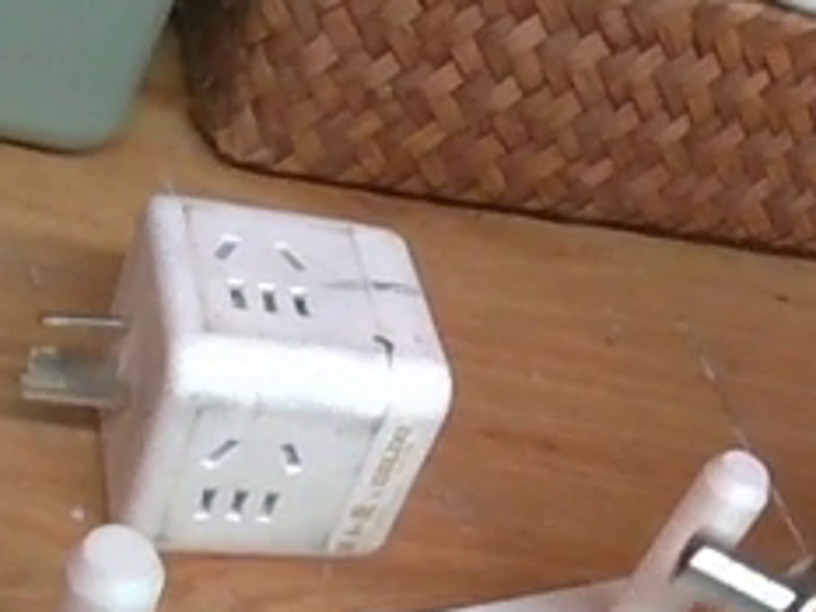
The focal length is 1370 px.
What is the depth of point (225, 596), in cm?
28.4
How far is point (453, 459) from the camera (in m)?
0.344
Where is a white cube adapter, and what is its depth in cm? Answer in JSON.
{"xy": [271, 386], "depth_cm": 25.6}
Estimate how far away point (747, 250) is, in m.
0.486
